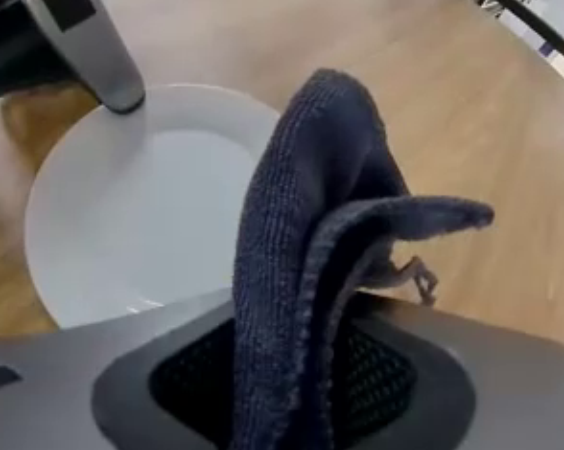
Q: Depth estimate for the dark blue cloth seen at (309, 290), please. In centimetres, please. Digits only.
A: 7.8
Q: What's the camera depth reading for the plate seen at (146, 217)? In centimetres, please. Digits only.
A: 13.7
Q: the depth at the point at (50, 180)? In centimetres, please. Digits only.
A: 12.6
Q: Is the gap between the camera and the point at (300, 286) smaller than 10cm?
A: yes
